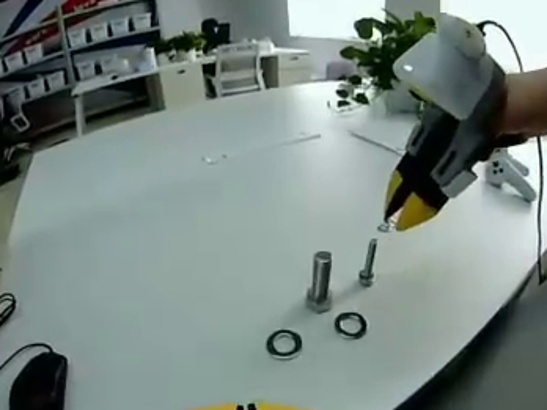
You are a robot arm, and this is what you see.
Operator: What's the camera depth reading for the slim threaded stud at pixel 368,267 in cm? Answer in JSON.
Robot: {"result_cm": 37.0}
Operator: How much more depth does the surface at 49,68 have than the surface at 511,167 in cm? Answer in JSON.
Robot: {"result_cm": 357.0}
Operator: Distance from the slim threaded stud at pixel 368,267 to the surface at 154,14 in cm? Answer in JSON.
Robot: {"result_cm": 568.9}
